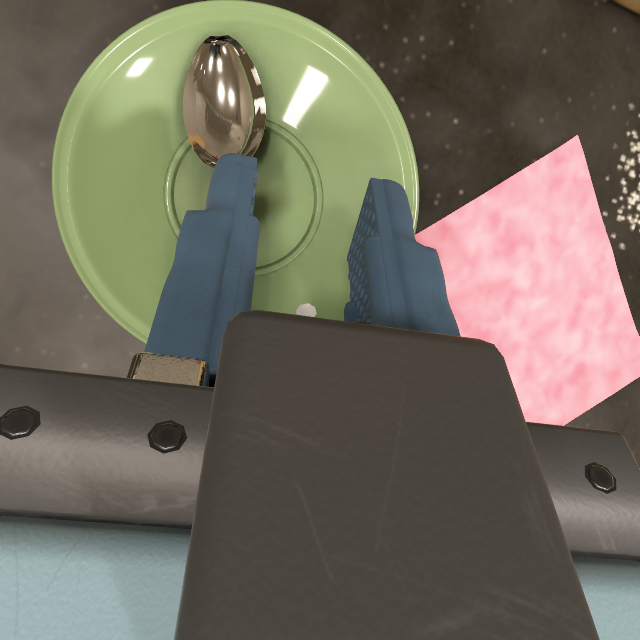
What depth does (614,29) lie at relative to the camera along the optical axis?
0.23m

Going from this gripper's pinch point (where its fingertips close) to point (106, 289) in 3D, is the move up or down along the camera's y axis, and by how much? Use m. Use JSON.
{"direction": "down", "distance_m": 0.021}

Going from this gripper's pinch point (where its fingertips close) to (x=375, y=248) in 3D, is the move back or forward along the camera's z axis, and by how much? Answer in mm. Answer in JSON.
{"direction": "back", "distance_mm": 30}

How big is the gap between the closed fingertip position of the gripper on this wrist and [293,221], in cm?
5.3

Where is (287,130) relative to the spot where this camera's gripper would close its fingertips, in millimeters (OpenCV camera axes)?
(-8, -39, 45)

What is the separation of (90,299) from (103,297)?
2.0cm

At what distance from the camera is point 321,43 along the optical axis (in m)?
0.19

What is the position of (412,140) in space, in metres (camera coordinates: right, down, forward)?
(0.038, -0.073, 0.217)

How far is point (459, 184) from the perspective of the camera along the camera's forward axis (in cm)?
22.4

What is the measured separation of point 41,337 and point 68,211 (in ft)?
0.17

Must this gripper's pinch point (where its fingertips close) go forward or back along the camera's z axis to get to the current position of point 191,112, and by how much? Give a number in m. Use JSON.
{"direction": "forward", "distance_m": 0.031}

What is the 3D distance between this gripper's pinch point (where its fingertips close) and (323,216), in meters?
0.05

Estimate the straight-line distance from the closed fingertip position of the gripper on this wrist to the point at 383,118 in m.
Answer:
0.07

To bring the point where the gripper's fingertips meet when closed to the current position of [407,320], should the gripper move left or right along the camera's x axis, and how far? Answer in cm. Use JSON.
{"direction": "right", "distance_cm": 2.2}

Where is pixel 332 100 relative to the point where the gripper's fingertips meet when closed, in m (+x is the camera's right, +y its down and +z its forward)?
(0.009, -0.049, 0.041)

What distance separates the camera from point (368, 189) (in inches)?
5.81

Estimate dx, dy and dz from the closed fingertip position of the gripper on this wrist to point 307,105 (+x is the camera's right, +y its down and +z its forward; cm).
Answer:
(-0.1, -4.7, 4.2)

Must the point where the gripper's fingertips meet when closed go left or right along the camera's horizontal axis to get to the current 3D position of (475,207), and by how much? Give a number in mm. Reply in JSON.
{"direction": "right", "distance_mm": 70}

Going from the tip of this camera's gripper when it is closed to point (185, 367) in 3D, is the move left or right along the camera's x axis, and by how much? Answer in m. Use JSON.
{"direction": "left", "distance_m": 0.018}

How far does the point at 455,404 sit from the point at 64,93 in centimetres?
19.5
